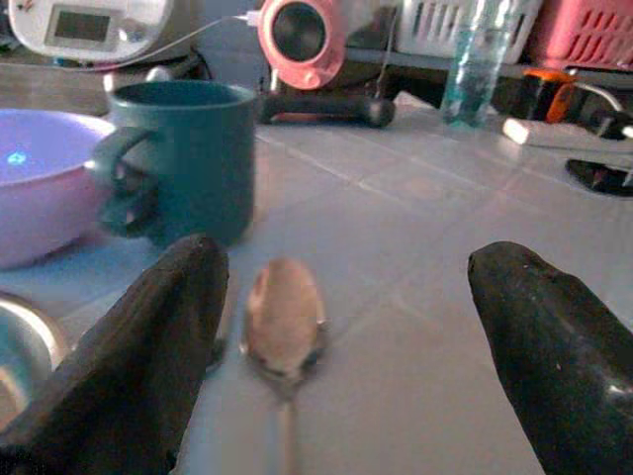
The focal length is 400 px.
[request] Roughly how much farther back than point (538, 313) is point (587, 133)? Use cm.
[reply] 45.3 centimeters
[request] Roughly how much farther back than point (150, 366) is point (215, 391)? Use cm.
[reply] 8.5 centimeters
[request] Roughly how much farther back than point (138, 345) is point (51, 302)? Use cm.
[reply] 11.7 centimeters
